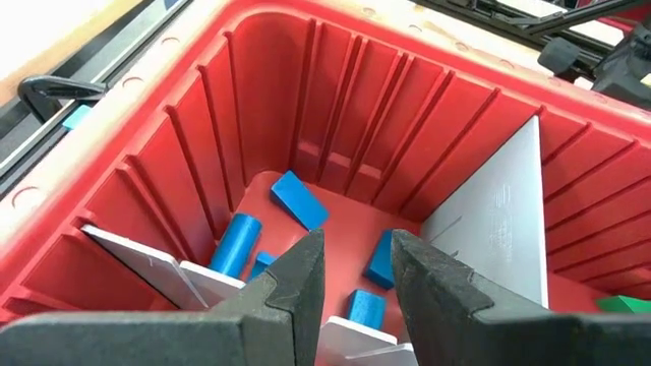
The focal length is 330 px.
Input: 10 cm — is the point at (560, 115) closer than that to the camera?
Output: Nope.
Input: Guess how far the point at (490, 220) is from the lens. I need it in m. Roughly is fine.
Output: About 0.23 m.
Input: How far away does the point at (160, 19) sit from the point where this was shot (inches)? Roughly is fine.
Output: I'd estimate 17 in.
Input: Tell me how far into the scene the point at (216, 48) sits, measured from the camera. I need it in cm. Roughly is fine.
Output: I'd estimate 19 cm.
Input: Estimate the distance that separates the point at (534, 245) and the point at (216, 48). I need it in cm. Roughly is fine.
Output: About 21 cm apart.
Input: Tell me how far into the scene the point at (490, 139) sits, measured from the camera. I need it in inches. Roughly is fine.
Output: That's 10 in.
